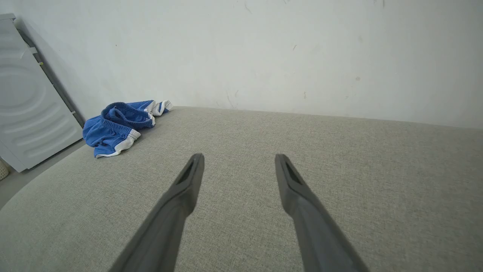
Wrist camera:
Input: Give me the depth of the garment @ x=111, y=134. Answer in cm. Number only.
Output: 39.5
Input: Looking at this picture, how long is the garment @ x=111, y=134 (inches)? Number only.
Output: 7.4
